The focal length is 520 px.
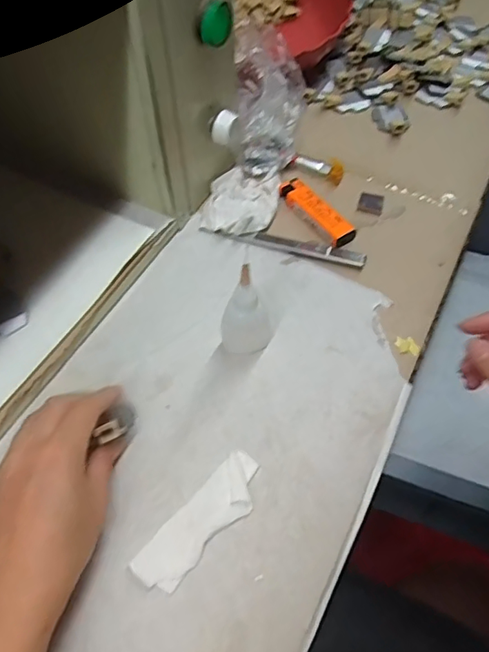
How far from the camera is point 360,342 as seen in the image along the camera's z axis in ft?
1.251

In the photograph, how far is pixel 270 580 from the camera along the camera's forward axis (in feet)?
0.954

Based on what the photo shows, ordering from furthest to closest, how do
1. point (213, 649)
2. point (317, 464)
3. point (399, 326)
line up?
1. point (399, 326)
2. point (317, 464)
3. point (213, 649)

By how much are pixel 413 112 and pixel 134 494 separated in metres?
0.466

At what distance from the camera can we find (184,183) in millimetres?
419

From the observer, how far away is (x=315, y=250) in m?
0.424

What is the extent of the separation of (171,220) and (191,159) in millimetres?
51

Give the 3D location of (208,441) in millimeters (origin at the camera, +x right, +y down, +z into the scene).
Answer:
(-24, 76, 342)

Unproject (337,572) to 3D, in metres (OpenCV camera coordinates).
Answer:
(0.054, 0.141, 0.296)

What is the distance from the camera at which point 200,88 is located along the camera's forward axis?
1.281 feet

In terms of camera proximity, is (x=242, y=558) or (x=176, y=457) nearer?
(x=242, y=558)

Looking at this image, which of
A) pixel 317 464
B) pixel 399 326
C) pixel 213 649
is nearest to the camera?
pixel 213 649

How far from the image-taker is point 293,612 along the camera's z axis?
28.4 centimetres

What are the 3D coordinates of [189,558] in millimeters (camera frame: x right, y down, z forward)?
(-32, 134, 297)

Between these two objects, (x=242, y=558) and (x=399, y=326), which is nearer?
(x=242, y=558)

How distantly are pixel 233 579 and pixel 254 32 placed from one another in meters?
0.436

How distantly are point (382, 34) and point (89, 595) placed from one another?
615 mm

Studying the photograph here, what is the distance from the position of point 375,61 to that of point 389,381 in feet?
1.275

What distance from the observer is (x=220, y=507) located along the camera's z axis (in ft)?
1.019

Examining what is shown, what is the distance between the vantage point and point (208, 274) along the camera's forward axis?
0.413 metres

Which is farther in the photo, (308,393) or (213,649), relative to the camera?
(308,393)

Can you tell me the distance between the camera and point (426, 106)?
0.539 metres

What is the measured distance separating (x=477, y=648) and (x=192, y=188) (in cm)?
40.5
